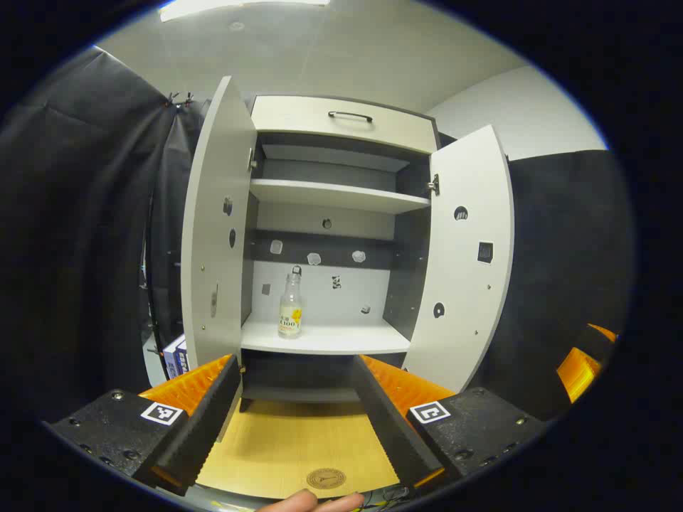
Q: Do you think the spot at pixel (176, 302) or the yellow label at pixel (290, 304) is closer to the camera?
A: The yellow label at pixel (290, 304)
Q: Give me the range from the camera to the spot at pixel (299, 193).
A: 55.9 cm
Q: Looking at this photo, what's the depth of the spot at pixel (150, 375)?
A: 63.0 cm
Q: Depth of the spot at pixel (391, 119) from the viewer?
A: 48.3 cm
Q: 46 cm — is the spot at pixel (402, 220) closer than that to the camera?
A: No
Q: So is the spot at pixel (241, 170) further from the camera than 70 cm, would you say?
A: No
